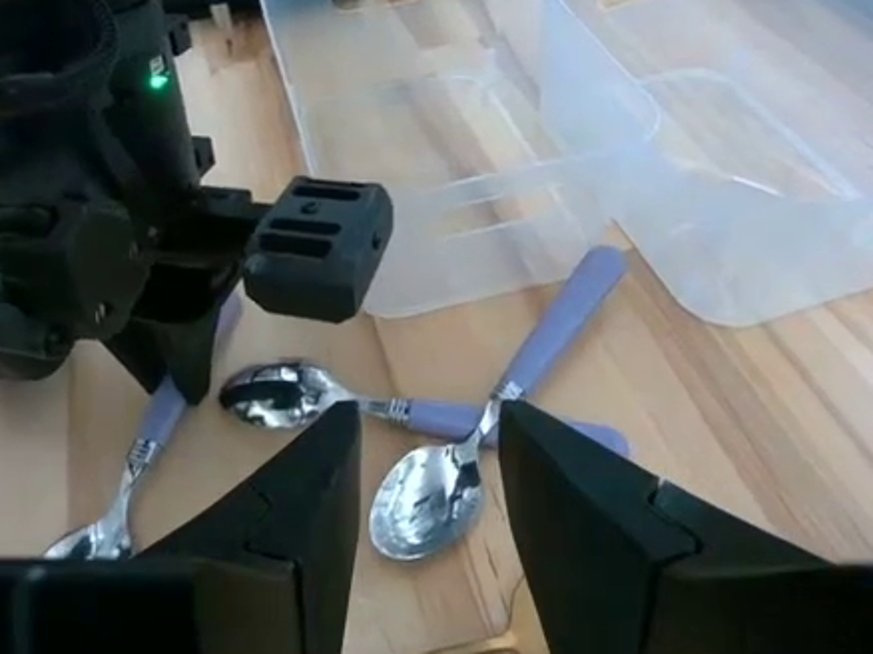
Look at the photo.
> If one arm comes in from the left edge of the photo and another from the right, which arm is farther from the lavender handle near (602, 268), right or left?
Left
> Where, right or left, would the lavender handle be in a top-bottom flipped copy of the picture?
Right
